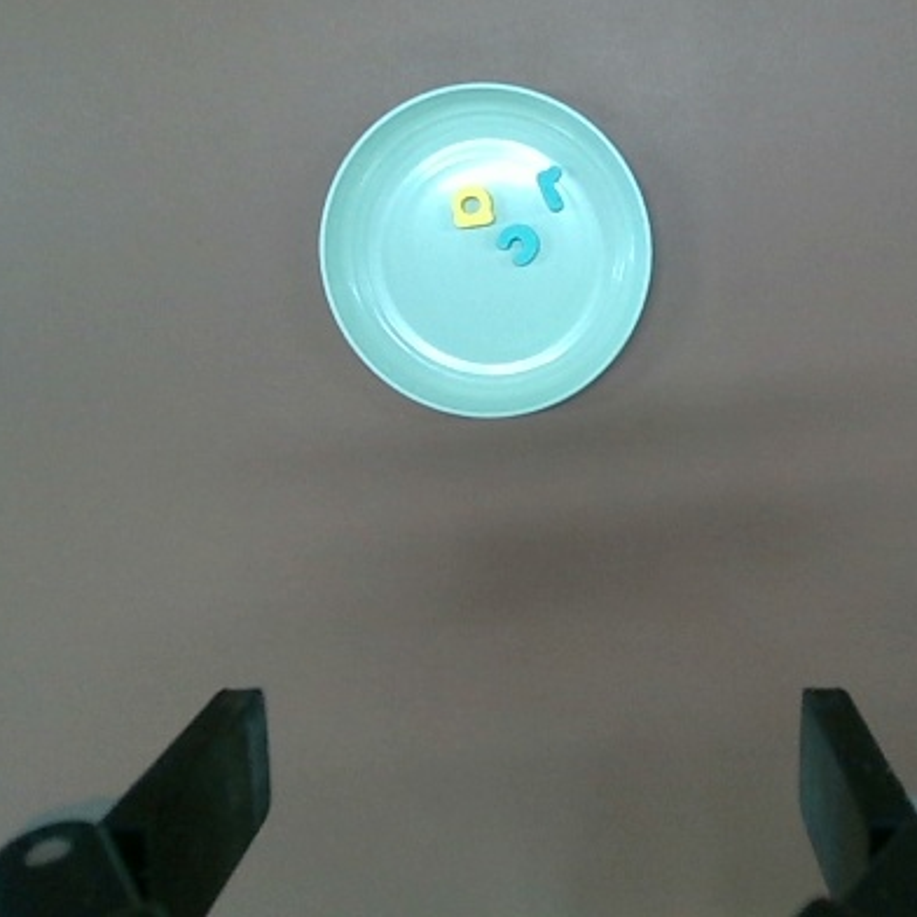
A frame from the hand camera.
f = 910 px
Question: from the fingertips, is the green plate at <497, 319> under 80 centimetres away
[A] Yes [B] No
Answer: A

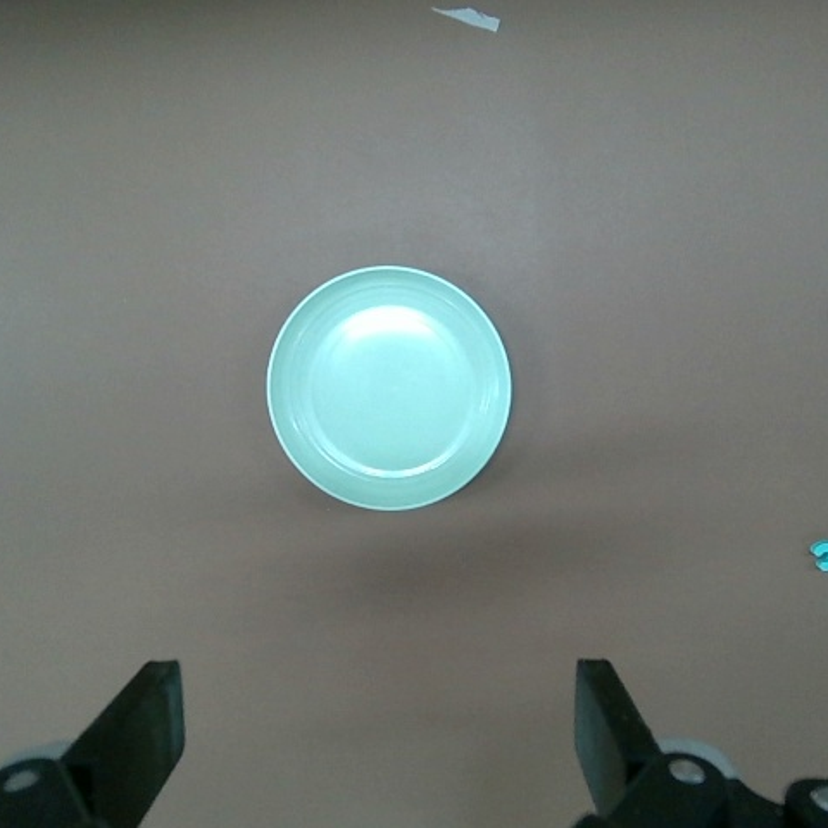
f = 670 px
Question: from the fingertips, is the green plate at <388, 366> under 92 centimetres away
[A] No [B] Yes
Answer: B

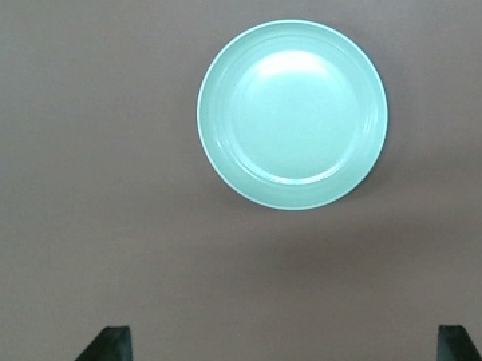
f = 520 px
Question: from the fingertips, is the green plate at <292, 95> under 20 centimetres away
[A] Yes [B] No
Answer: B

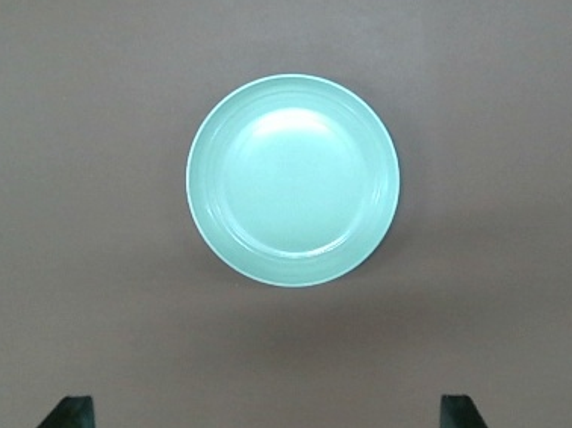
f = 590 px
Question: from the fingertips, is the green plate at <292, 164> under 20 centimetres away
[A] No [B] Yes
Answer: A

